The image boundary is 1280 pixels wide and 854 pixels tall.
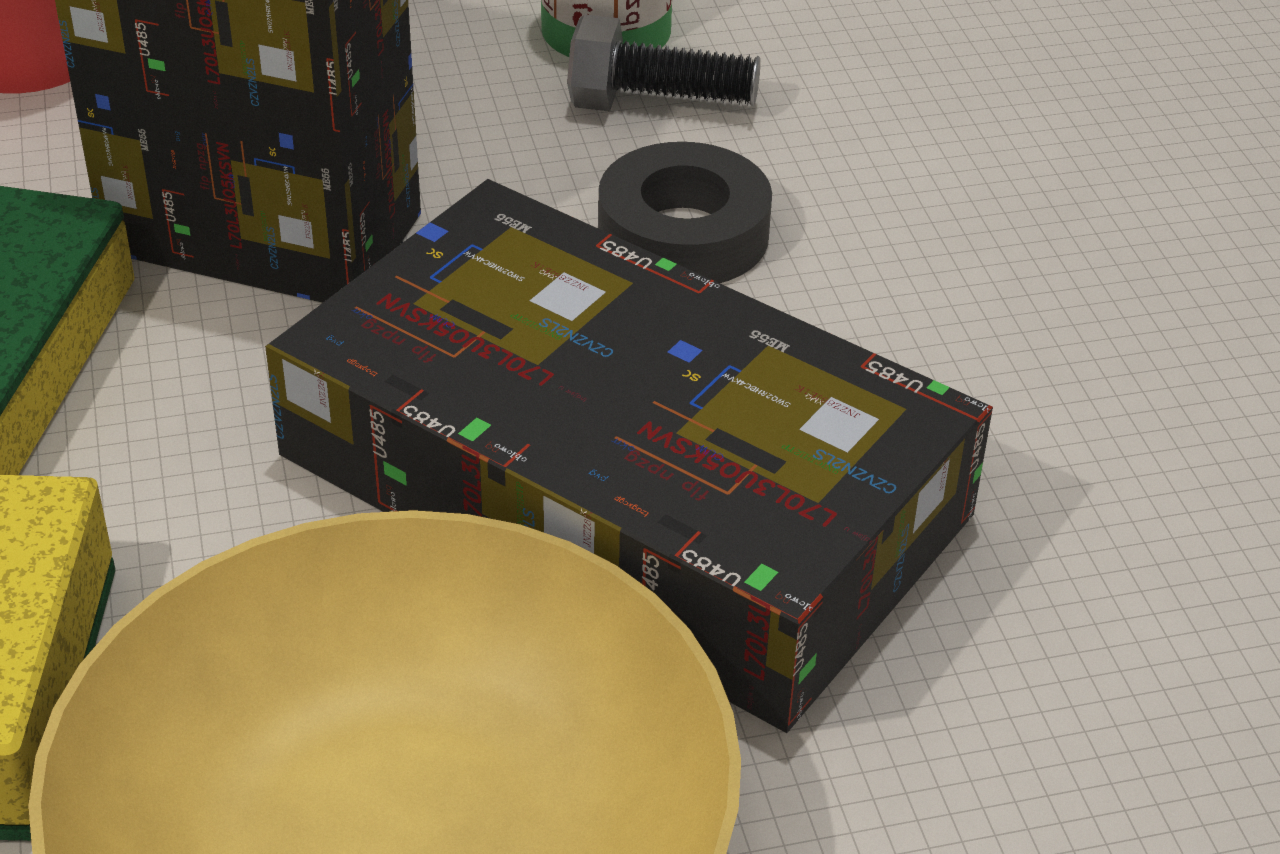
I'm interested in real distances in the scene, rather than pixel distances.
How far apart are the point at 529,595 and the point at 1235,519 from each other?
0.752 ft

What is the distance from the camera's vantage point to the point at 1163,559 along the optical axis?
25.80 inches

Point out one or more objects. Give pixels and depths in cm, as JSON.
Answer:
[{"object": "box", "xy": [638, 432], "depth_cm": 62.3}, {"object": "bolt", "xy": [650, 69], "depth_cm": 81.8}]

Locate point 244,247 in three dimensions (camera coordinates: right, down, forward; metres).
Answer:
(-0.136, -0.062, 0.732)

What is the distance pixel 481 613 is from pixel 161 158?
8.48 inches

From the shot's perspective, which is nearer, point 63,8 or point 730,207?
point 63,8

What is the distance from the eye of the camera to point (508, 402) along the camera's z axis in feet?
2.07

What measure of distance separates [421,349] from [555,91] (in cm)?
22.2

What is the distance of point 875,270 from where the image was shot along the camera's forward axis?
759mm

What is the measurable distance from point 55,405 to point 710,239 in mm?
228

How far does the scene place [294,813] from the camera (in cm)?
57.2

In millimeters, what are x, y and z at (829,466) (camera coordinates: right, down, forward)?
(55, 11, 614)

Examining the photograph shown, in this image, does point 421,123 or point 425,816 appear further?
point 421,123

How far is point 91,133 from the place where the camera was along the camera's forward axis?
0.72 metres

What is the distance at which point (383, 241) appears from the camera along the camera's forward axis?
0.75m

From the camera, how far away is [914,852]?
0.57 metres

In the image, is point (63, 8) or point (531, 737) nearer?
point (531, 737)

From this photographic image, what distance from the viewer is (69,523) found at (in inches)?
23.70
